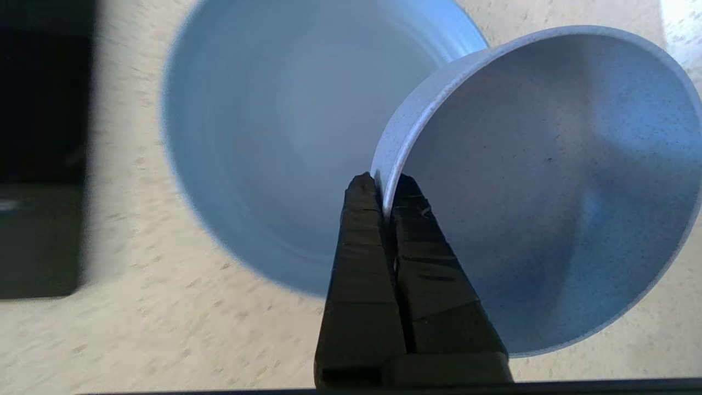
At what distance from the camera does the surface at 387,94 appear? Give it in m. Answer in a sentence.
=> From the viewpoint of this photo, the surface at 387,94 is 0.229 meters away.
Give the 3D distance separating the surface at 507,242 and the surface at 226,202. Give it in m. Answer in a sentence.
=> The surface at 507,242 and the surface at 226,202 sit about 0.149 meters from each other.
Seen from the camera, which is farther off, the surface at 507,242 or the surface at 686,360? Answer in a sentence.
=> Looking at the surface at 507,242 and the surface at 686,360, the one further back is the surface at 686,360.
